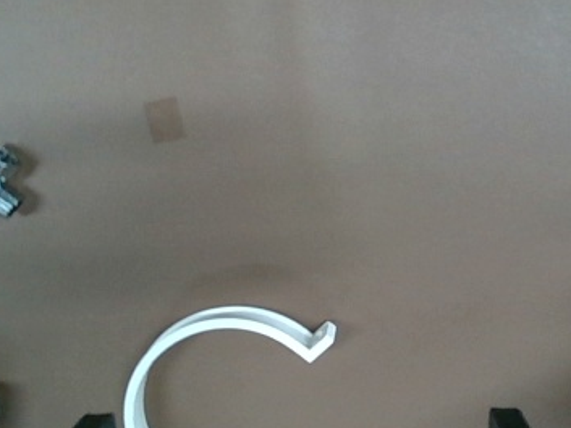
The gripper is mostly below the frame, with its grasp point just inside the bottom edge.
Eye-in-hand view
the clip near (162,351) lateral position vs fingertips - left by 12.3 cm
remaining gripper advance to the clip near (162,351) - 28.0 cm
